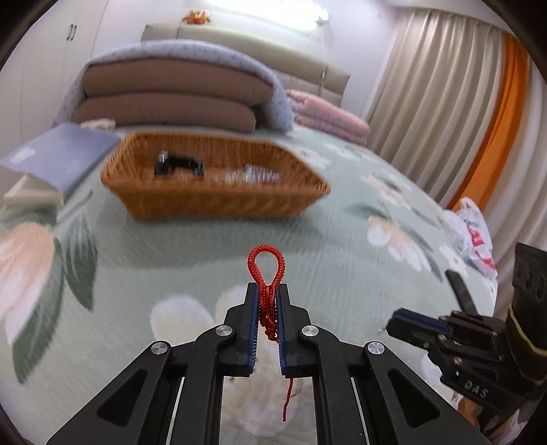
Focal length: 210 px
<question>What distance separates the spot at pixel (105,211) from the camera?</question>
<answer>8.1 inches</answer>
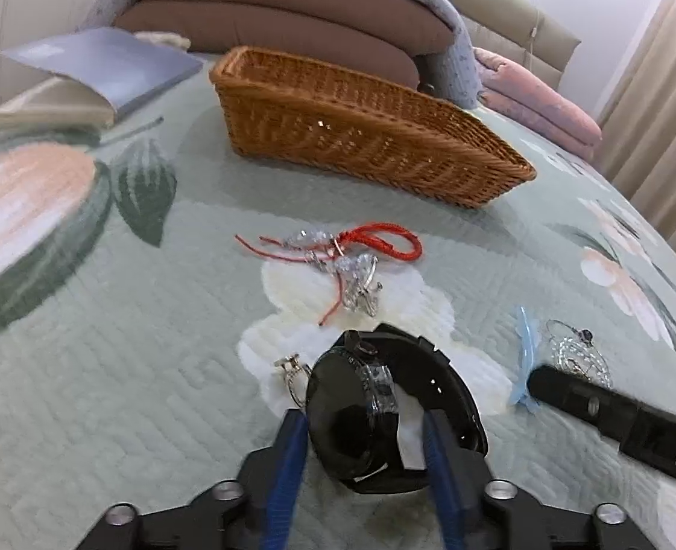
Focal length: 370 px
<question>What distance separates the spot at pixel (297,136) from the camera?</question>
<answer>10.1 inches</answer>
